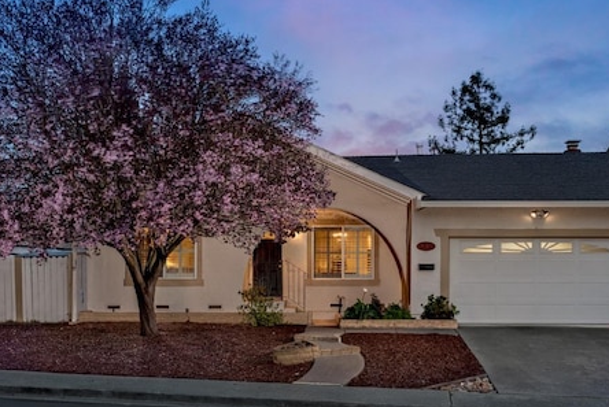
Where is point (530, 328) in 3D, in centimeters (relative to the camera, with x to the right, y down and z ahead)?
(509, 283, 1480)

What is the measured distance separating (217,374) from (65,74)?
221 inches

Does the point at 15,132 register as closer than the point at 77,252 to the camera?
Yes

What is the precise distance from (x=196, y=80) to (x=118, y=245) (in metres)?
3.24

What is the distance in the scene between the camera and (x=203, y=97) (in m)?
11.2

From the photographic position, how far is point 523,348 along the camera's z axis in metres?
12.5

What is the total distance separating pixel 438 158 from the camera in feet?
62.1

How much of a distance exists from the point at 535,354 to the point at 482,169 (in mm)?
6586

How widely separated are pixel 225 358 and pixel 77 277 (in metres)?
6.24

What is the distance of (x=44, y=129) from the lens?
35.1 feet

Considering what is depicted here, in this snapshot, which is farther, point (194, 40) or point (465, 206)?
point (465, 206)

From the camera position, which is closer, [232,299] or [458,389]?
[458,389]

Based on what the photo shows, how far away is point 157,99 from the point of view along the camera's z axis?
426 inches

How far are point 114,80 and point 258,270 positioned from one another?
25.7ft

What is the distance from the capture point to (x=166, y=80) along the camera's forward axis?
10865 millimetres

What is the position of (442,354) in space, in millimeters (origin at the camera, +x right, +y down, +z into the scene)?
(2509, 2754, 11849)

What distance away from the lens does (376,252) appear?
16.4 meters

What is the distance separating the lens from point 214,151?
10889 mm

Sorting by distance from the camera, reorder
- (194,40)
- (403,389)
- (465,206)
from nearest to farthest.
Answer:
(403,389) → (194,40) → (465,206)

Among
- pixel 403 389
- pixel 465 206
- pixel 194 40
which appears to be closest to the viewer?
pixel 403 389

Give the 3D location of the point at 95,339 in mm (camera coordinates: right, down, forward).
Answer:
(-4271, 2772, 12983)

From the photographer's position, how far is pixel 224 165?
1100cm

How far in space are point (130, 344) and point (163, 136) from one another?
4.26m
